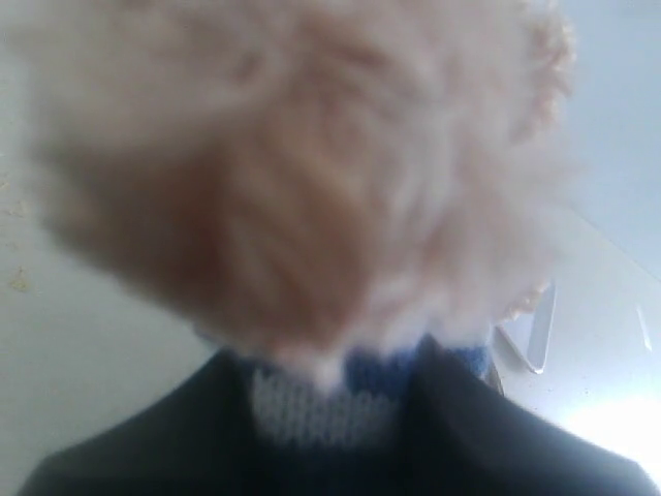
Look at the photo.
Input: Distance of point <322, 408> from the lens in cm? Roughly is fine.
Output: 9 centimeters.
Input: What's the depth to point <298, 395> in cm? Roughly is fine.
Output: Roughly 9 centimeters.
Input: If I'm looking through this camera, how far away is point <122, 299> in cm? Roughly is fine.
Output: 27 centimeters.
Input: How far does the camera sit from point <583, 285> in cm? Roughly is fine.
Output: 78 centimeters from the camera.
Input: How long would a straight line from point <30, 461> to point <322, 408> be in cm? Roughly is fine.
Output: Straight line: 18 centimeters.
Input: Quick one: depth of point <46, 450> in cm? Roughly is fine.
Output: It's roughly 22 centimeters from the lens.
